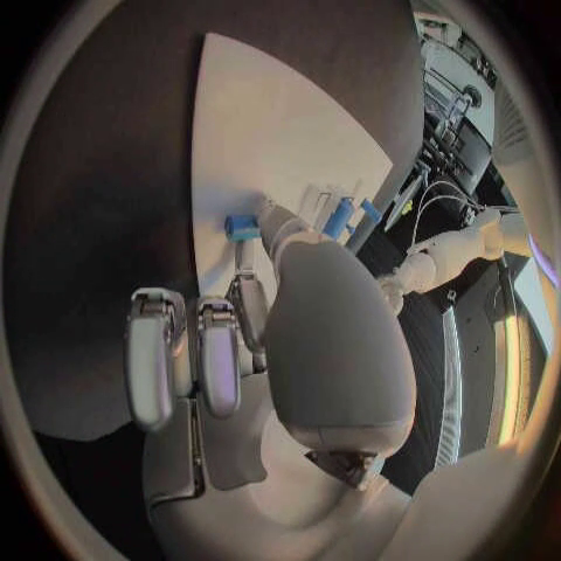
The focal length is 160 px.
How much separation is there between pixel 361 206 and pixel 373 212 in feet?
0.082

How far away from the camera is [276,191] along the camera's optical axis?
122 mm

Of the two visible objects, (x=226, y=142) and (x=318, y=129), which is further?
(x=318, y=129)

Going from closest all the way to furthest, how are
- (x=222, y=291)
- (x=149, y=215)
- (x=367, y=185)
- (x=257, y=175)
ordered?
1. (x=149, y=215)
2. (x=257, y=175)
3. (x=222, y=291)
4. (x=367, y=185)

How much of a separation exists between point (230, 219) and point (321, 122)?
0.097 meters

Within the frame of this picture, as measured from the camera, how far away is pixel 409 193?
1189mm

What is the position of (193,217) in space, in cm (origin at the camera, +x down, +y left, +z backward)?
(-3.1, 5.3, -8.8)

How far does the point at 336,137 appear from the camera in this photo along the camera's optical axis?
4.74 inches

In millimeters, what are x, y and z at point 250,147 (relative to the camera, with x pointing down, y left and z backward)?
(-65, 17, -83)

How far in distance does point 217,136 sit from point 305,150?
75 mm

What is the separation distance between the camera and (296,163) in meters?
0.115

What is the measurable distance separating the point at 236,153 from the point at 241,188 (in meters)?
0.021

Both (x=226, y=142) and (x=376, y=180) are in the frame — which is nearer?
(x=226, y=142)

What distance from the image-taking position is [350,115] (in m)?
0.111

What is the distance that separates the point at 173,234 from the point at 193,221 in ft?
0.049

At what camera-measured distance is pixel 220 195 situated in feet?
0.299

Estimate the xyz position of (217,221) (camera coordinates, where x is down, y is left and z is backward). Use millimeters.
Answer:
(-32, 42, -103)

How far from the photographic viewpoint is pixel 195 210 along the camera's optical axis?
0.281ft

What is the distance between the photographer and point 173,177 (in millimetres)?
66

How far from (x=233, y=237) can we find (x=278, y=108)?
76mm

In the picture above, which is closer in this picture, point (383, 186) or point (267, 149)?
point (267, 149)

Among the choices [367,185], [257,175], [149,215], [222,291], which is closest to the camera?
[149,215]

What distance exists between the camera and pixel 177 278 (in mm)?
110
